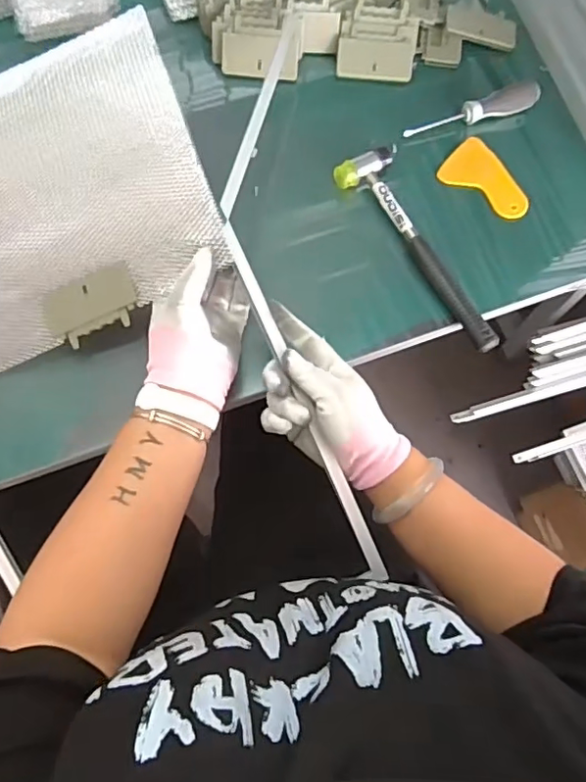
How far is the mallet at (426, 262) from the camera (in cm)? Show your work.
Endpoints: (368, 151), (482, 352)
True span ≈ 23.3 cm
Apparent span = √((482 − 368)² + (352 − 151)²) = 231 px
Focal length ≈ 560 px
Distance from the camera = focal length × true span / apparent span = 560 × 23.3 / 231 = 56.5 cm
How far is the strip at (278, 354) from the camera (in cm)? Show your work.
Endpoints: (224, 223), (383, 580)
True span ≈ 33.3 cm
Apparent span = √((383 − 224)² + (580 − 223)²) = 391 px
Distance from the camera = focal length × true span / apparent span = 560 × 33.3 / 391 = 47.7 cm
